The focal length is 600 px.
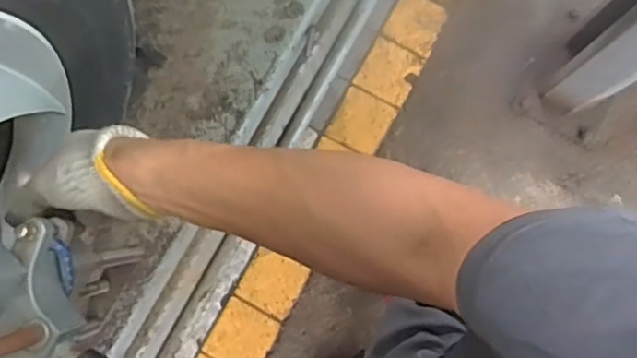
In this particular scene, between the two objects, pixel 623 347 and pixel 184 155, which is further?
pixel 184 155

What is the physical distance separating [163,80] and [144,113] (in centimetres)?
5.1

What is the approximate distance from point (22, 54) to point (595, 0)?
1.431m

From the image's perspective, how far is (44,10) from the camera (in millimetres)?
504

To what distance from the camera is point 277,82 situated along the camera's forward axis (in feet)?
2.700

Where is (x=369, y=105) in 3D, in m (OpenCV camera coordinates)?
(0.135, -0.194, 1.547)

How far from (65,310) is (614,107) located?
4.704ft

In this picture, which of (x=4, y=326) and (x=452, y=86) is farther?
(x=452, y=86)

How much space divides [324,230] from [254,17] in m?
0.494

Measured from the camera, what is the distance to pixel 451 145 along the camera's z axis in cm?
154.1

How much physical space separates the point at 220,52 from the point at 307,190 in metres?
0.467

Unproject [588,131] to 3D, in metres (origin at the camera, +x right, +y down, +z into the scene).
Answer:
(0.701, -0.125, 1.511)

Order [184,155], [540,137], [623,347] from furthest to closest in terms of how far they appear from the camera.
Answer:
[540,137]
[184,155]
[623,347]

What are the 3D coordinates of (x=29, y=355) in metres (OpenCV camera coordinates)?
(-0.211, 0.128, 0.461)

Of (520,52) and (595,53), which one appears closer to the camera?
(595,53)

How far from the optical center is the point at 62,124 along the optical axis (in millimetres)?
644

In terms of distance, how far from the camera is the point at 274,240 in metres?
0.425

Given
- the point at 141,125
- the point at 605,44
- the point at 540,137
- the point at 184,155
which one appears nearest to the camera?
the point at 184,155

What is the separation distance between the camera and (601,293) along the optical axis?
0.257 metres

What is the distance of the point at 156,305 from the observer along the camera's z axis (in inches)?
32.55

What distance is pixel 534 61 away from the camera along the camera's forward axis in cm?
153.7

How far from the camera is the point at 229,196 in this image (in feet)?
1.394

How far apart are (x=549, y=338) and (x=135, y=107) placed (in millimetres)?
662
